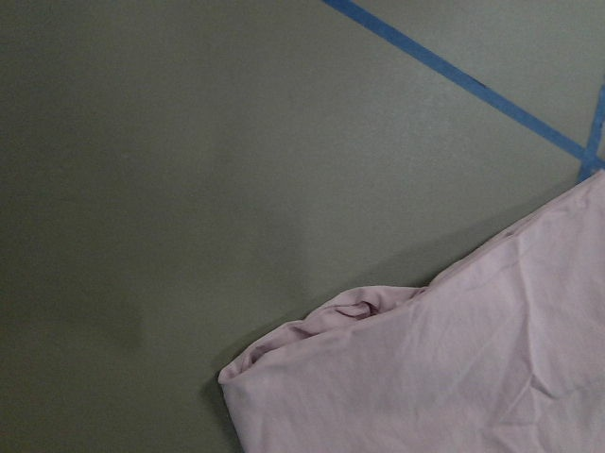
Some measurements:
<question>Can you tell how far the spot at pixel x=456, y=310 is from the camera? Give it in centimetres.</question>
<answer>25.3 cm.</answer>
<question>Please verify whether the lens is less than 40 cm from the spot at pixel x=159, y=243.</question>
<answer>Yes.</answer>
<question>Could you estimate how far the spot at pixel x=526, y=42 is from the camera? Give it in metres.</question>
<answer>0.294 m.</answer>
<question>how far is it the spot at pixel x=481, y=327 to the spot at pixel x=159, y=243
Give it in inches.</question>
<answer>7.4 in.</answer>
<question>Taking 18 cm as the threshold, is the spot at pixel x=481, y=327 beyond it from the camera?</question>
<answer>Yes.</answer>
